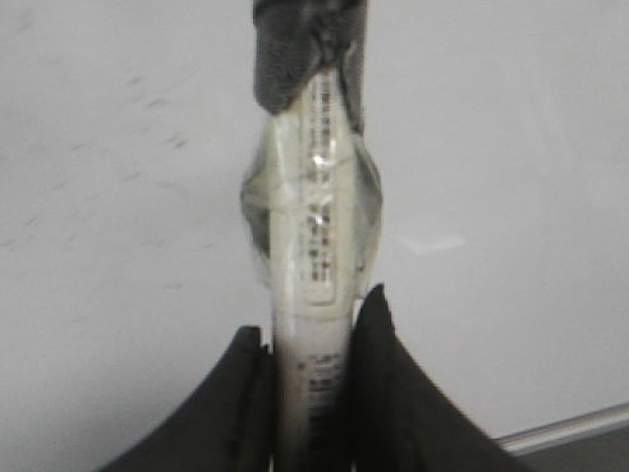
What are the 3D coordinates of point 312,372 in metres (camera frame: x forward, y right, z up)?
(0.108, 0.000, -0.023)

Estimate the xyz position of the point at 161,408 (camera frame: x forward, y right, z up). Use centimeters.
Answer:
(31.7, -7.7, -8.7)

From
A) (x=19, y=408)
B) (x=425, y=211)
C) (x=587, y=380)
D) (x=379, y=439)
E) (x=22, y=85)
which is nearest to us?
(x=379, y=439)

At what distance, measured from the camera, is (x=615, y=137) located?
273mm

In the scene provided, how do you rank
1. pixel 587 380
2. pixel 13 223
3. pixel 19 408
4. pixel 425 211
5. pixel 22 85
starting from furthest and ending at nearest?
pixel 587 380 → pixel 19 408 → pixel 425 211 → pixel 13 223 → pixel 22 85

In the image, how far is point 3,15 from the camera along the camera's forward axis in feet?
0.71

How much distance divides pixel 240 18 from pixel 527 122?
126mm

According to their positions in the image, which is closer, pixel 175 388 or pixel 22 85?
pixel 22 85

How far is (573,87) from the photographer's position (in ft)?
0.85

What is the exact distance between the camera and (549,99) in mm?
261

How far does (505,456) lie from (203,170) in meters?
0.20

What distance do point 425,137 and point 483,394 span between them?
0.16m

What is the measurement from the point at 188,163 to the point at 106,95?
0.130ft

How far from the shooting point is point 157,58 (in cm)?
23.1

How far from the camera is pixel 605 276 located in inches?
12.25

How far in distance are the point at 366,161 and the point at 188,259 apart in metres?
0.18

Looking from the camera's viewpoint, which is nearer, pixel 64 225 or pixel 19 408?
pixel 64 225

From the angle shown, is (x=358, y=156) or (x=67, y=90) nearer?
(x=358, y=156)

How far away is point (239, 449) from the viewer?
0.08m

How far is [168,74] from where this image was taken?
234 mm

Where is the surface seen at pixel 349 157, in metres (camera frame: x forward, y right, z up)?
(0.104, 0.006, 0.013)

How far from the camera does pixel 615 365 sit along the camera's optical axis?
341mm
